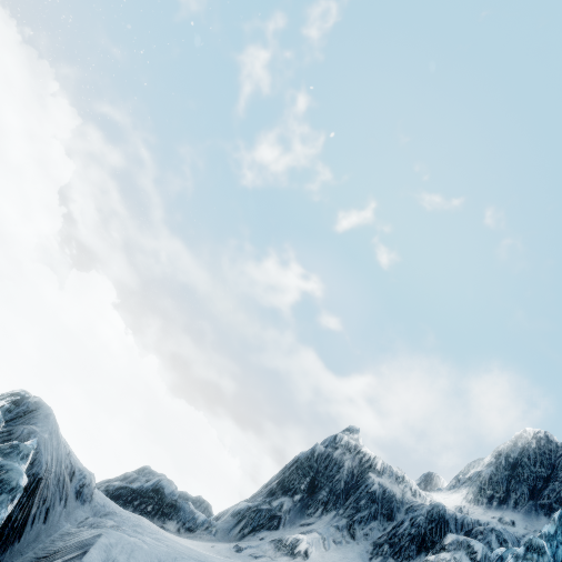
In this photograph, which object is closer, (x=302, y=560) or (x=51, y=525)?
(x=51, y=525)

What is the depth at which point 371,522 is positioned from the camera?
18.8 meters

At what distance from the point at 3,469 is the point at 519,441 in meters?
34.1

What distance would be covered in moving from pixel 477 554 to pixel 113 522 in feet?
47.9

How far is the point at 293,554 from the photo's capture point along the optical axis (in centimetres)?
1535

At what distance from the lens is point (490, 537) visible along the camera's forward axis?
17.0 metres

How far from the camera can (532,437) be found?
2863cm

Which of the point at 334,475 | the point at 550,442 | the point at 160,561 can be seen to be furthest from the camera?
the point at 550,442

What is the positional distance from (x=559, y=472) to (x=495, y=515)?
22.7 feet

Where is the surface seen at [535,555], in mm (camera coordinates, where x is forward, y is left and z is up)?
(8286, -6095, -6628)

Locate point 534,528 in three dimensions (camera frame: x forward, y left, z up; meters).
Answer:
(19.59, -14.29, -14.04)

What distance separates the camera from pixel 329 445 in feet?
81.7

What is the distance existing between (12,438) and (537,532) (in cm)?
2531

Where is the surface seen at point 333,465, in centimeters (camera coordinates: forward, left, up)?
(2299, -346, -1238)

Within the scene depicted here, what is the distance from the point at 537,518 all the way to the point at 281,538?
15.9 m

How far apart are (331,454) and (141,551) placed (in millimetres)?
17680

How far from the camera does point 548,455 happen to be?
26.2 m

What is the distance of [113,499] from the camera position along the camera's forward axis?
55.6ft

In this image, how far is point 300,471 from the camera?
73.0 ft

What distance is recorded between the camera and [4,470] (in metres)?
5.96

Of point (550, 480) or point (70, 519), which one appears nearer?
point (70, 519)

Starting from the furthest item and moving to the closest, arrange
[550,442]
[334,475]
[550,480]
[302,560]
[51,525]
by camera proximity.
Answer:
[550,442] > [550,480] > [334,475] > [302,560] > [51,525]

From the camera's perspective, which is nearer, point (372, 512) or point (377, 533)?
point (377, 533)
